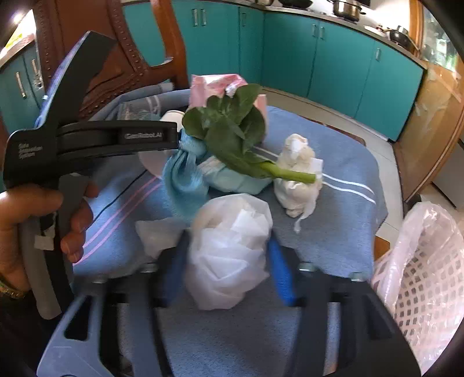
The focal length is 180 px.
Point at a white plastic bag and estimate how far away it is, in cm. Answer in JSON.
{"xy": [231, 228], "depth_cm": 10.4}
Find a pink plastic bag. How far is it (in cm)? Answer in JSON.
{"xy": [208, 85], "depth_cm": 19.6}
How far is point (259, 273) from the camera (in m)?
0.10
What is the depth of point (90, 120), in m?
0.19
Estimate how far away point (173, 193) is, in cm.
15.5
